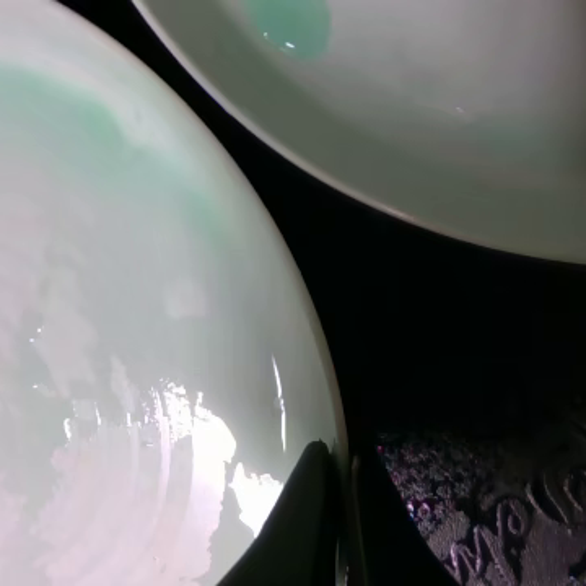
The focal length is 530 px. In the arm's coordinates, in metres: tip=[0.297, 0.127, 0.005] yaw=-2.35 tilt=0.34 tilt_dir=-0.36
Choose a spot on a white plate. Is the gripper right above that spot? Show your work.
White plate: pixel (77, 396)
Where the gripper would land: (335, 464)
Error right in the image ≈ -0.055 m
Error up in the image ≈ 0.010 m
Image right, in the arm's axes = (cos(yaw), sin(yaw)) = (cos(-2.35), sin(-2.35)) = (-0.703, -0.711)
Image up, in the arm's axes = (-sin(yaw), cos(yaw)) = (0.711, -0.703)
Move = error right × image right + error up × image up = -0.055 × (-0.703, -0.711) + 0.010 × (0.711, -0.703) = (0.046, 0.032) m
New position = tip + move = (0.297, 0.127) + (0.046, 0.032) = (0.343, 0.159) m
Distance to move = √(0.046² + 0.032²) = 0.056 m
Lined up (within 0.02 m)? 0.056 ≥ 0.02, so no
